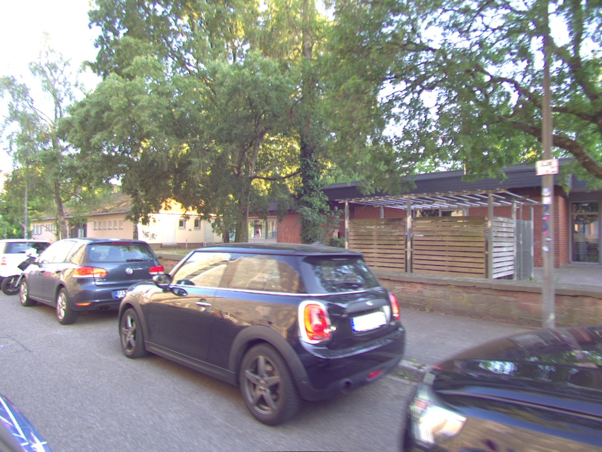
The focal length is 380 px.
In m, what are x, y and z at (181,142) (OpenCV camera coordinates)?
(-3.56, -2.43, 11.28)

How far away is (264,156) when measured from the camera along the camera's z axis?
23.2m

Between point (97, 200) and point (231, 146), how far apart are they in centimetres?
2453

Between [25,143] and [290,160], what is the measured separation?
16.6 metres

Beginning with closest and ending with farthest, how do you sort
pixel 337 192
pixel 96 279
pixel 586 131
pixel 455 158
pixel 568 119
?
pixel 96 279
pixel 586 131
pixel 568 119
pixel 455 158
pixel 337 192

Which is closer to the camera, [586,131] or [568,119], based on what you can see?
[586,131]

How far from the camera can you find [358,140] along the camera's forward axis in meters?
7.88

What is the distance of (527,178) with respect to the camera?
1429 cm

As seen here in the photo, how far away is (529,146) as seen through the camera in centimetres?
927

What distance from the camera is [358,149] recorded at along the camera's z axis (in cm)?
779

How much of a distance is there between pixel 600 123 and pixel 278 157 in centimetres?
1881

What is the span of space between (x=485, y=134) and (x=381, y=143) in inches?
116

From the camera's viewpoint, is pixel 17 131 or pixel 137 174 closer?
pixel 137 174

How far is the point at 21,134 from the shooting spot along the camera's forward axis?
89.4 ft

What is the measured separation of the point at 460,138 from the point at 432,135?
2.03 feet

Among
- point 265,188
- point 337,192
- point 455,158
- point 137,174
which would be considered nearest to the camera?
point 455,158

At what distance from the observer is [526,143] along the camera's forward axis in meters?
9.52

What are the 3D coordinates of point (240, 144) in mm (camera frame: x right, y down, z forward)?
(-1727, -2294, 10841)

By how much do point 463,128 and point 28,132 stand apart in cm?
3116

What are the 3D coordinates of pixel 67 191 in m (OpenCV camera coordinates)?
(-17.31, -2.53, 28.11)

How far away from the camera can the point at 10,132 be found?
1033 inches

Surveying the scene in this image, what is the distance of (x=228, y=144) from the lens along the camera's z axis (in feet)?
36.9

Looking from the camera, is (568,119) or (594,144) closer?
(594,144)
